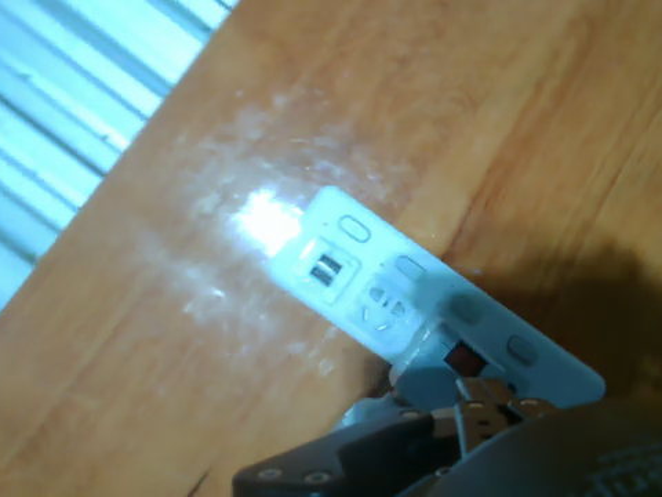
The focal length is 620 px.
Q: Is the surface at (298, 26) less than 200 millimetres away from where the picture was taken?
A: No.
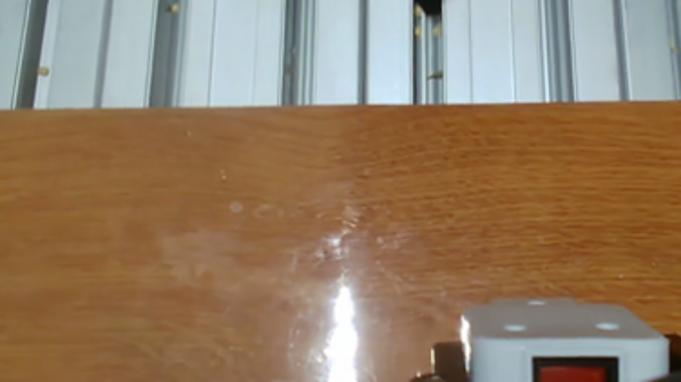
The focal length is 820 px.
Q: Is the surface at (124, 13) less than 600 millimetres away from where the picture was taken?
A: Yes.
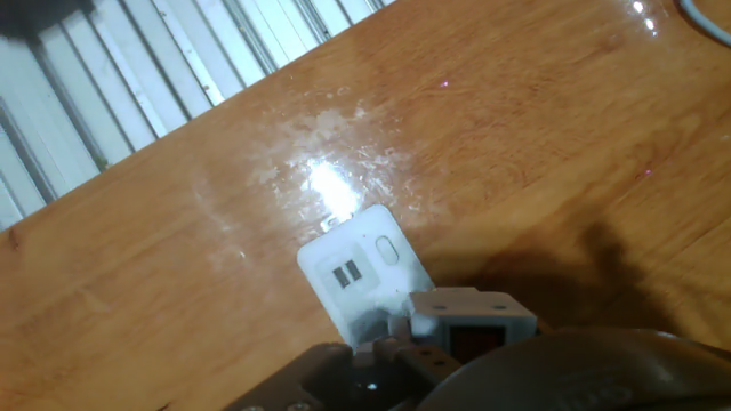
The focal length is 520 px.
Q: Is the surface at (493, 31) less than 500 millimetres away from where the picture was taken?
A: Yes.
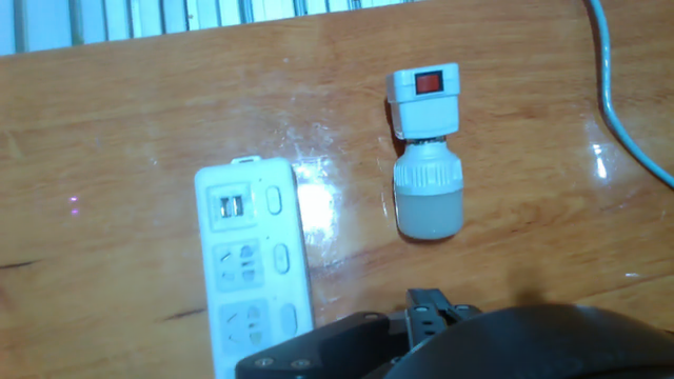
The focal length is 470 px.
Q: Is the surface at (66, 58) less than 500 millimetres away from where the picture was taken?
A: Yes.
